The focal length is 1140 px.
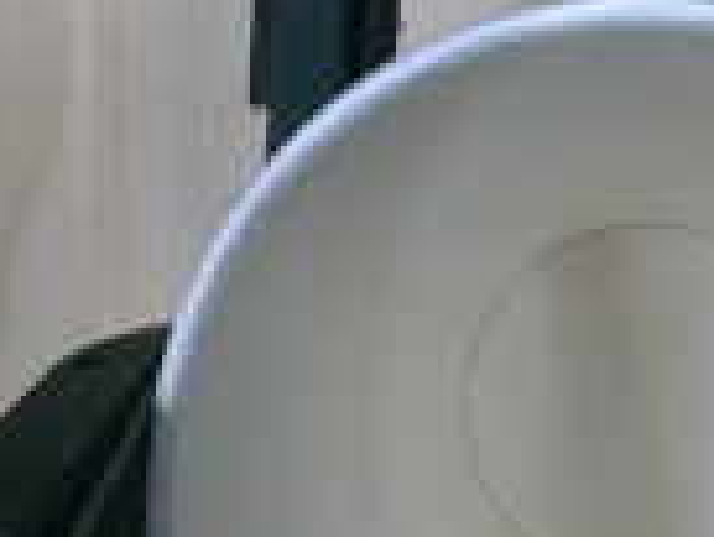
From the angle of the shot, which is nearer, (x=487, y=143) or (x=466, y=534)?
(x=487, y=143)

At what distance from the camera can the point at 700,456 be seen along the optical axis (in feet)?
0.370

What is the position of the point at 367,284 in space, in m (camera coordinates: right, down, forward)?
(0.001, 0.001, 0.094)

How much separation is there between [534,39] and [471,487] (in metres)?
0.055

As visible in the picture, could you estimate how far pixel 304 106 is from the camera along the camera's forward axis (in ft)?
0.421

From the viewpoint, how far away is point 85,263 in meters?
0.229

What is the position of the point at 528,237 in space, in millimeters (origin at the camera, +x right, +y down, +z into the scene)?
(16, -3, 104)

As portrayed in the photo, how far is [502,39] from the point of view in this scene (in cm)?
7.7

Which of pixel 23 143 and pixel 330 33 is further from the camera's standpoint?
pixel 23 143

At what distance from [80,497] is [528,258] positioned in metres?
0.050

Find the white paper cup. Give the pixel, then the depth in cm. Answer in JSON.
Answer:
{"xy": [648, 471], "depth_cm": 11.5}

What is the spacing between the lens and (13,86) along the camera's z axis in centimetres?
23.9

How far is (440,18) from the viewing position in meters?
0.212

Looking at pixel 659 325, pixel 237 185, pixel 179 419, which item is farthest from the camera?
pixel 237 185

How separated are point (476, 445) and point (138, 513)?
46mm

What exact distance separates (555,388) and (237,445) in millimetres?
41

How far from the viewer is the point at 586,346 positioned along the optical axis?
114 mm

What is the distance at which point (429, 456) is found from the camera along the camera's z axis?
0.364 ft
